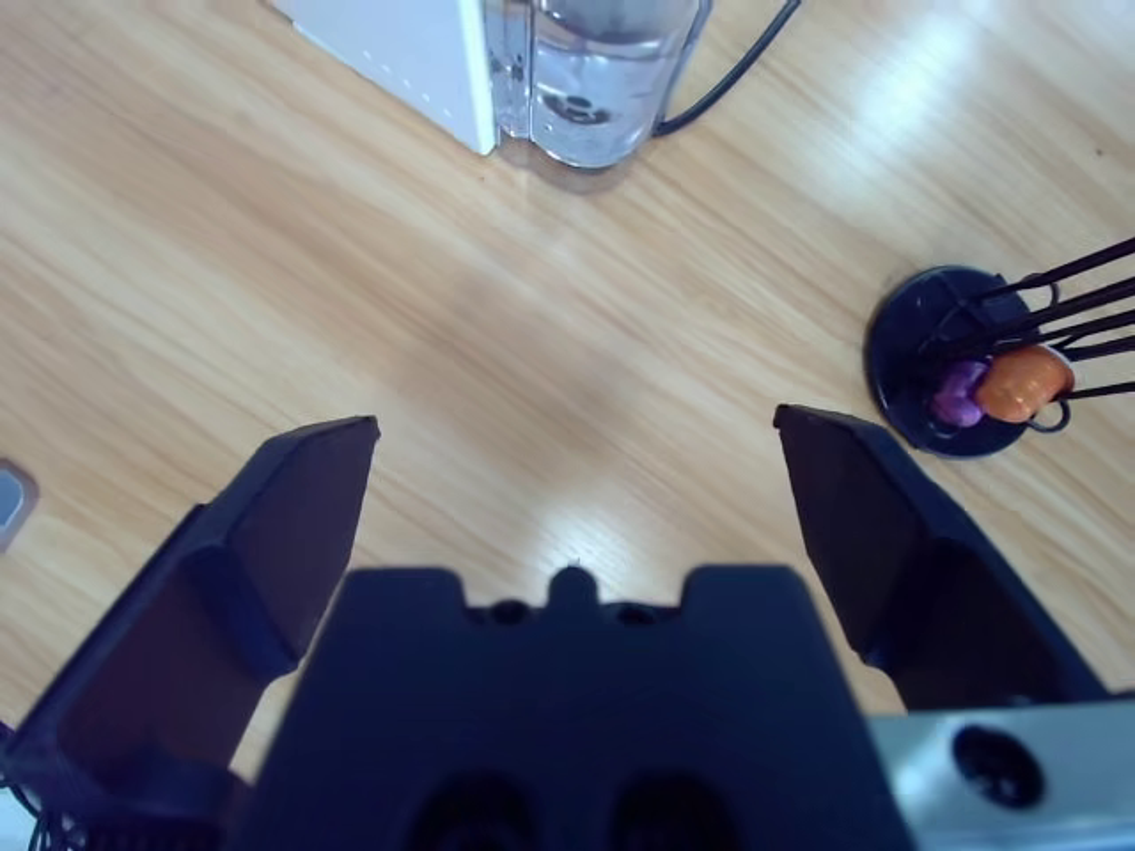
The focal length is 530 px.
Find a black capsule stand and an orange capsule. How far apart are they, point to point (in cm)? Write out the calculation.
Black capsule stand: pixel (951, 314), depth ≈ 29.5 cm
Orange capsule: pixel (1025, 376), depth ≈ 23.1 cm
Offset in the image plane ≈ 4.5 cm
Depth offset = 29.5 - 23.1 = 6.4 cm
Total distance = sqrt(offset in the image plane^2 + depth offset^2) = sqrt(4.5^2 + 6.4^2) = 7.8 cm
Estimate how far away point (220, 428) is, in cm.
26.6
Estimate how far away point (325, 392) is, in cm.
27.2
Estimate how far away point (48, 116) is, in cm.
26.2
